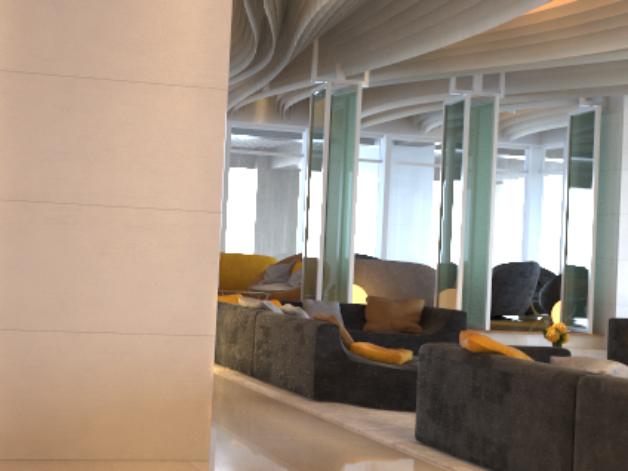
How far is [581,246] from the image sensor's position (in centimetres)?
1879

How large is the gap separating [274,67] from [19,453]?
39.0 ft

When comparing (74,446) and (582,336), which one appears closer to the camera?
(74,446)

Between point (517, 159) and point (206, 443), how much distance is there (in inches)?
799

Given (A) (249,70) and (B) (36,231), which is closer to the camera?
(B) (36,231)

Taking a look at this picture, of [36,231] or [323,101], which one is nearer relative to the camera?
[36,231]

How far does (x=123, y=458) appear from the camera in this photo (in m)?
6.48

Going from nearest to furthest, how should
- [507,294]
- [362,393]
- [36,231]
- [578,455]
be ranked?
[578,455] → [36,231] → [362,393] → [507,294]

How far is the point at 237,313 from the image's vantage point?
38.2 feet

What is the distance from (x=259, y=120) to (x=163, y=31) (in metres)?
17.5

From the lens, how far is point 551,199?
25719 millimetres

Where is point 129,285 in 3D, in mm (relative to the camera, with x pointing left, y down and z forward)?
(915, 245, 6493)

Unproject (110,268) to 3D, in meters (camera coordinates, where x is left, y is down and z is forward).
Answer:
(1.01, 0.16, 6.46)

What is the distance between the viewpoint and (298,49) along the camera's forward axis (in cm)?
1601

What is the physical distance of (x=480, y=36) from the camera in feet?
52.1

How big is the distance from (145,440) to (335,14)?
351 inches

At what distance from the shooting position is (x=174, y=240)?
21.5ft

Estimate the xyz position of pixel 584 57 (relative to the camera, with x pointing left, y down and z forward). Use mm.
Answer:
(-3182, -2106, 15530)

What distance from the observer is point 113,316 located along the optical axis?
6467 millimetres

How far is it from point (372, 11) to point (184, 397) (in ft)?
30.6

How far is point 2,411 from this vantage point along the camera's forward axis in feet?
20.7

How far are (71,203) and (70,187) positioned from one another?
8cm

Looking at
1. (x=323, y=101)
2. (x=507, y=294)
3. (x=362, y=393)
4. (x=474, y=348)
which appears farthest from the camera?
(x=507, y=294)
